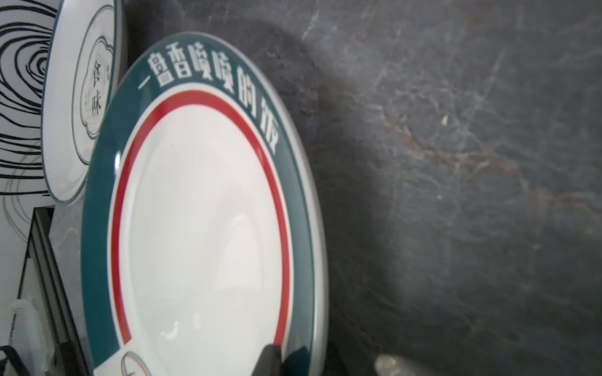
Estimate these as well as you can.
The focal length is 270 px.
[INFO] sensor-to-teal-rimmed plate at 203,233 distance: 13.5 cm
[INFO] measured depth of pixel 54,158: 28.0 cm
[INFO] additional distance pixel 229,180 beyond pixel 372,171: 2.8 cm
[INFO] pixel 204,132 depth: 13.5 cm
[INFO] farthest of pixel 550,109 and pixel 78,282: pixel 78,282
